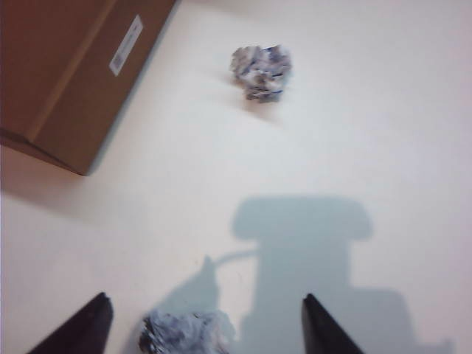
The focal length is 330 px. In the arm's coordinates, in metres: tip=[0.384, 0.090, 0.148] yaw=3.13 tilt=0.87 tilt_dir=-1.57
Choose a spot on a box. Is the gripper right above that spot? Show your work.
Box: at (74, 54)
Where the gripper would land: (230, 297)
Error right in the image ≈ -0.085 m
Error up in the image ≈ 0.125 m
Image right, in the arm's axes = (cos(yaw), sin(yaw)) = (cos(3.13), sin(3.13)) = (-1.000, 0.012)
Image up, in the arm's axes = (-sin(yaw), cos(yaw)) = (-0.012, -1.000)
Move = error right × image right + error up × image up = -0.085 × (-1.000, 0.012) + 0.125 × (-0.012, -1.000) = (0.084, -0.126) m
Goal = tip + move = (0.384, 0.090) + (0.084, -0.126) = (0.468, -0.036) m
Length of the move = √(0.084² + (-0.126)²) = 0.151 m
Lined up (within 0.02 m)? 0.151 ≥ 0.02, so no
